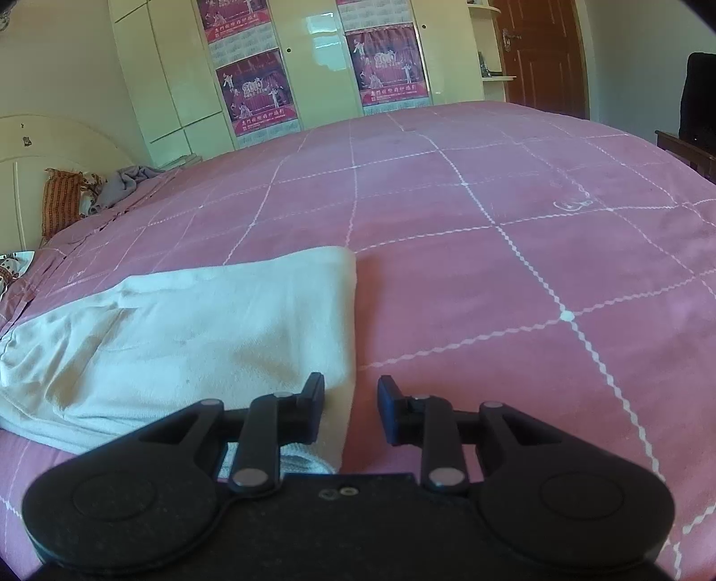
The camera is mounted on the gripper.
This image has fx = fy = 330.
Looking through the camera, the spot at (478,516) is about 46 mm away.
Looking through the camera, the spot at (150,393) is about 196 mm away.
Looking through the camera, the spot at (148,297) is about 324 mm away.
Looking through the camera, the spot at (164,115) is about 1607 mm away.
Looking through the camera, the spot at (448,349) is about 201 mm away.
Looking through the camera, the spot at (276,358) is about 199 mm away.
